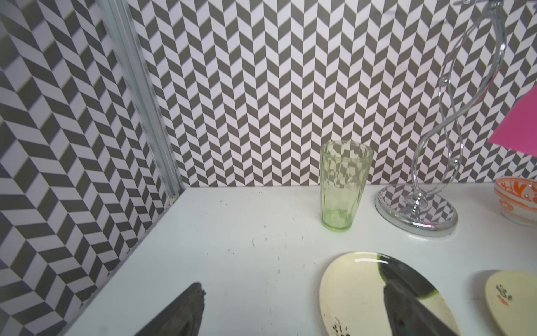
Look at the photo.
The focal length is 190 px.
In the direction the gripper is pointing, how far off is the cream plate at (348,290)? Around 101 mm
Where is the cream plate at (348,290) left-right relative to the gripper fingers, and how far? 85 mm to the right
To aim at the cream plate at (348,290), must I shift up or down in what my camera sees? Down
